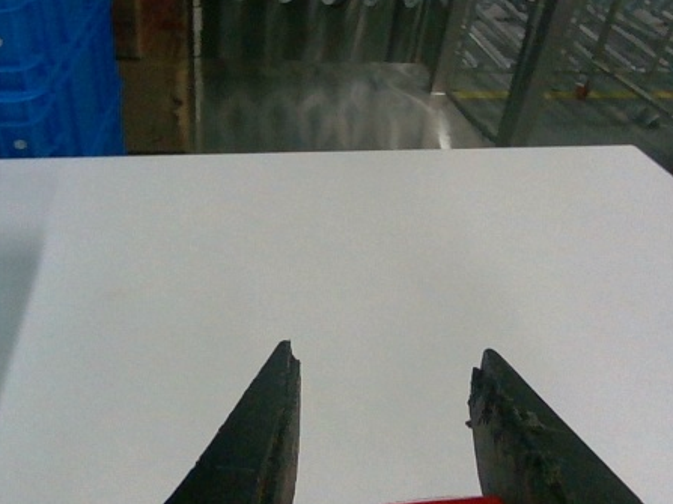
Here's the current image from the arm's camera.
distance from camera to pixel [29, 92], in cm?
about 57cm
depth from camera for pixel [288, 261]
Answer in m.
about 0.51m
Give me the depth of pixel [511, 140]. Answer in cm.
about 108cm
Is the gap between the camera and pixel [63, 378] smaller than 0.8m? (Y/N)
Y
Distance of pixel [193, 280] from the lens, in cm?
about 47cm
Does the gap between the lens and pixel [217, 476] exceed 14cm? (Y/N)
N
